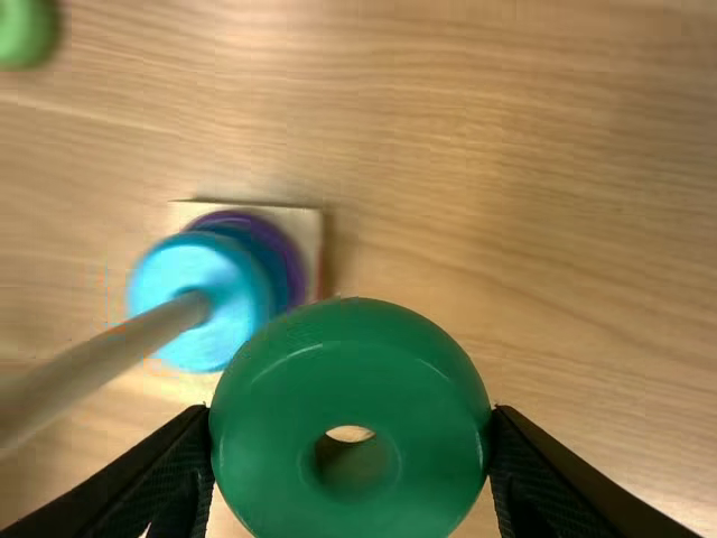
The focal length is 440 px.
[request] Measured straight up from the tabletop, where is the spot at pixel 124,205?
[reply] 0.000 m
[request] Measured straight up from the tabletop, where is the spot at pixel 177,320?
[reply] 0.105 m
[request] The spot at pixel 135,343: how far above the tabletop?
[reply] 0.128 m
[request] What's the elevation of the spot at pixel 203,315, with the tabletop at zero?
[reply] 0.089 m
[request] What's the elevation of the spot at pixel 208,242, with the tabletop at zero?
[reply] 0.077 m
